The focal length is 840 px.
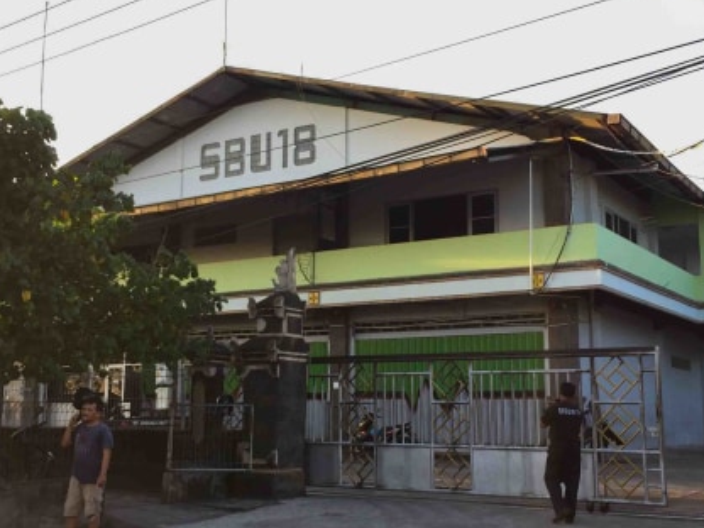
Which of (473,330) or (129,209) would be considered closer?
(129,209)

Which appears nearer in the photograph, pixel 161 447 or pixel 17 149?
pixel 17 149

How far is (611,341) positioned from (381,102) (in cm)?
768

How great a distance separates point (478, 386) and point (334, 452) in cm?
252

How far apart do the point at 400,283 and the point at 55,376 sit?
1007cm

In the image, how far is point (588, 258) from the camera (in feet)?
55.0

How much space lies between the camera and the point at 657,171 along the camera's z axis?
1917 cm

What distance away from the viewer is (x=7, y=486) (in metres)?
9.49

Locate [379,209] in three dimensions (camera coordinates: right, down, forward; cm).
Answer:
(71, -139, 2119)

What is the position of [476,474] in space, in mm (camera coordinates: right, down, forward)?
(1812, 3068, 12129)

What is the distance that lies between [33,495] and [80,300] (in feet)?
7.69

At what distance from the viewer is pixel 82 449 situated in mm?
8703

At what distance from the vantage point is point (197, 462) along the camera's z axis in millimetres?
12264

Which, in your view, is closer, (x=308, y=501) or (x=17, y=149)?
(x=17, y=149)

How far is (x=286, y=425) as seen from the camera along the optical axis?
40.8 ft

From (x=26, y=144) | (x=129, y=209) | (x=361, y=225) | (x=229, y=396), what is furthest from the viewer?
(x=361, y=225)

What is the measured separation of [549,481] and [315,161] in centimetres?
1255

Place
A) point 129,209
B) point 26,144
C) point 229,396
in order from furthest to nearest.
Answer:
point 229,396, point 129,209, point 26,144

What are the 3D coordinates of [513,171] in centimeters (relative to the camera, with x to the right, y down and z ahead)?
(373, -213, 1936)

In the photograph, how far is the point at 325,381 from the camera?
1499 cm

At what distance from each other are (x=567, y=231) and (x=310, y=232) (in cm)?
768

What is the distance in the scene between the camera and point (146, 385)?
542 inches

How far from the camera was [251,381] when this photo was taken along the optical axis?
497 inches
